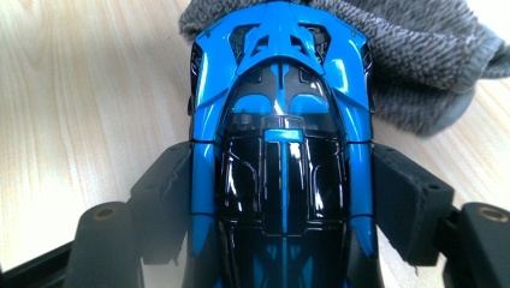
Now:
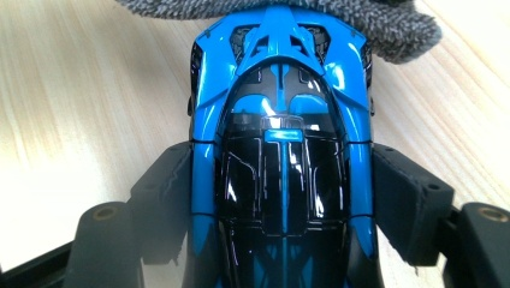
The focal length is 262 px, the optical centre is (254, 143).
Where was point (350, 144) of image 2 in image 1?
moved
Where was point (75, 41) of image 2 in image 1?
[130, 68]
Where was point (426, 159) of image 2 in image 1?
hidden
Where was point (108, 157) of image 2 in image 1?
hidden
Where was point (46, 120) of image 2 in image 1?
[98, 144]
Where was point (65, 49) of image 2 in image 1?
[120, 76]
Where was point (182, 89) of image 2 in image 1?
hidden
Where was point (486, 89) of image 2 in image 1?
out of view
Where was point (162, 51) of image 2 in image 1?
hidden
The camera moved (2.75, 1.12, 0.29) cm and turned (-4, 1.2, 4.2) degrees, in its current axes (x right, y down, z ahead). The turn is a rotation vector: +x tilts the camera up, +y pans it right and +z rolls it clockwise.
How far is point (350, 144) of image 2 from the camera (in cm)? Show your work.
Match in image 1: it moved, so can't triangulate
Depth ≈ 8.0 cm
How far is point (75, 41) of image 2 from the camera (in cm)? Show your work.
Match in image 1: (130, 68)
Lens distortion: small
Without the rotation = (130, 68) rotated by (4, -1.2, -4.2) degrees = (114, 57)
Shift in x = 114 − 75 = 39 px
Pixels from centre = 114 − 254 = -140 px
Depth = (focal length × move right − pixels from centre × move ahead) / shift = (262 × 2.75 − (-140) × 0.29) / 39 = (720.5 − (-40.6)) / 39 = 761.1 / 39 = 19.5 cm
